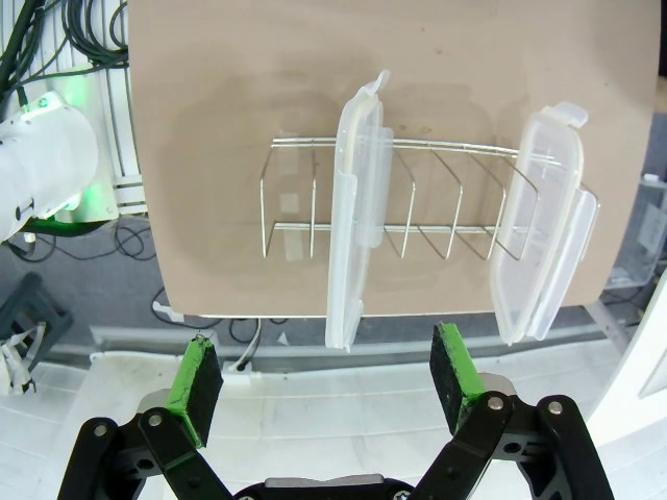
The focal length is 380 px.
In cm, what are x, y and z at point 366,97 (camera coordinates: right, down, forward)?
(1.9, -9.7, 21.2)

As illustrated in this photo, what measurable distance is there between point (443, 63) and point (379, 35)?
0.213 ft

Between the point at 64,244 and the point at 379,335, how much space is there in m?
1.496

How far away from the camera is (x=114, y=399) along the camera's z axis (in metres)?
1.419

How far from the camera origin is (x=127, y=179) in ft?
1.604

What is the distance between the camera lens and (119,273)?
4.815 feet

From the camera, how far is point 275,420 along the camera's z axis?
56.49 inches

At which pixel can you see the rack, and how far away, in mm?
[417,228], 393 mm

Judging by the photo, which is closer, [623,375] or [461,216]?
[461,216]

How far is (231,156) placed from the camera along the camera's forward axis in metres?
0.348

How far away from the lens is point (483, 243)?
1.337ft

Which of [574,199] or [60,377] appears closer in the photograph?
[574,199]

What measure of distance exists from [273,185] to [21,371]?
1.541m

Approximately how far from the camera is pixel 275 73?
31.1 cm

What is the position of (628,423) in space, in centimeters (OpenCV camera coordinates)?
(79.4, 44.4, 72.2)

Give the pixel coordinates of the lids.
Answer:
[354, 208]

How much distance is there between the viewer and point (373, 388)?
159.2cm

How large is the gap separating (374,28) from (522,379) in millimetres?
1729

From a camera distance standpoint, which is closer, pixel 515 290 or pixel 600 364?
pixel 515 290
